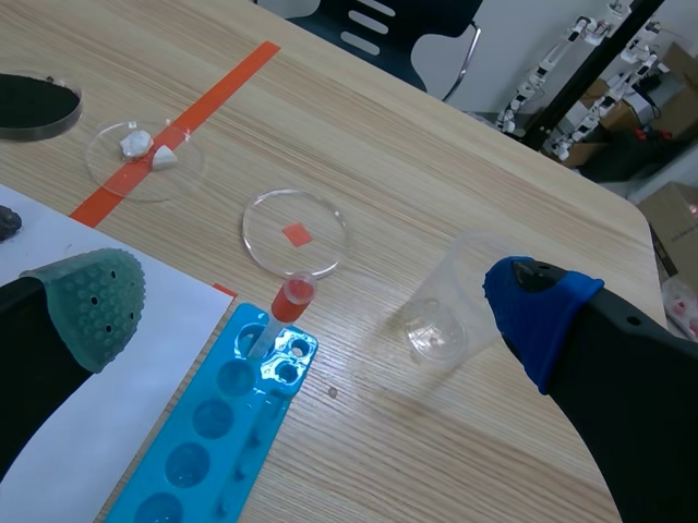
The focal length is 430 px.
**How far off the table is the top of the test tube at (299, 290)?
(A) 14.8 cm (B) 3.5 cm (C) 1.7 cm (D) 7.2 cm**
(A)

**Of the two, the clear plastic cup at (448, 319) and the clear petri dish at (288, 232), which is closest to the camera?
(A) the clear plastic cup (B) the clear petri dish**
(A)

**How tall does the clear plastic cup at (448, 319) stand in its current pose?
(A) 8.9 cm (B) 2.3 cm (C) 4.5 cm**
(A)

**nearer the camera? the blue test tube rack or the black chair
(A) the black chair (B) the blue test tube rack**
(B)

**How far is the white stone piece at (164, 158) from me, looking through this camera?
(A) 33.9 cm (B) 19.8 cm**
(A)

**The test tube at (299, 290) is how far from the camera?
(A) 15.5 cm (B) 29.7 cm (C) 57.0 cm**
(A)

